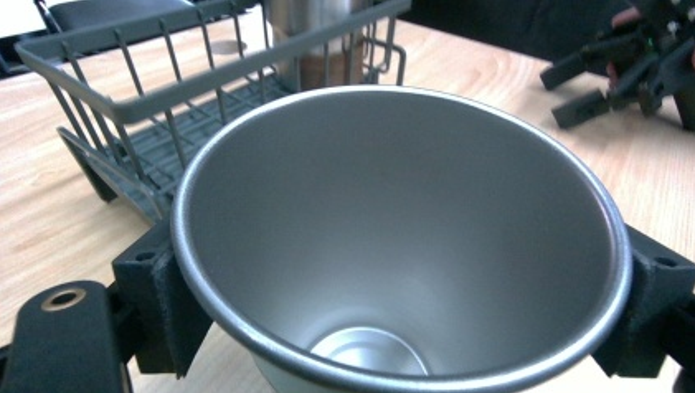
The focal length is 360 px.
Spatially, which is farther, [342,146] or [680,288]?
[342,146]

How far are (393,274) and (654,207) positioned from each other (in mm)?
241

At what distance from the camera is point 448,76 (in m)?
0.409

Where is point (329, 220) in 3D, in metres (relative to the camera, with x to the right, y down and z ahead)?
(-0.006, 0.008, 0.128)

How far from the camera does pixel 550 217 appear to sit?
8.7 centimetres

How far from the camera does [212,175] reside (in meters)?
0.082

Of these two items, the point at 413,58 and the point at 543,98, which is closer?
the point at 543,98

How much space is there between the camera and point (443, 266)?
125 millimetres

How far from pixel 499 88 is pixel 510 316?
362 mm

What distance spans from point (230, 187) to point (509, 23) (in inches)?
52.02

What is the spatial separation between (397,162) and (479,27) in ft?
4.308

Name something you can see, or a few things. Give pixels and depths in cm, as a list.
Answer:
- basket (122, 104): 13.3 cm
- cup (395, 246): 13.6 cm

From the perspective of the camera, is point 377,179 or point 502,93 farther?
point 502,93

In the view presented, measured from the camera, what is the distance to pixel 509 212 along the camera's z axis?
98 mm

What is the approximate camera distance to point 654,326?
6.6 cm

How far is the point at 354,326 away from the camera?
15.3 centimetres

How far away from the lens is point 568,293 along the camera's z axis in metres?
0.075

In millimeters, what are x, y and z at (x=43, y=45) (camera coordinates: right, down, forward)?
(-148, -74, 174)
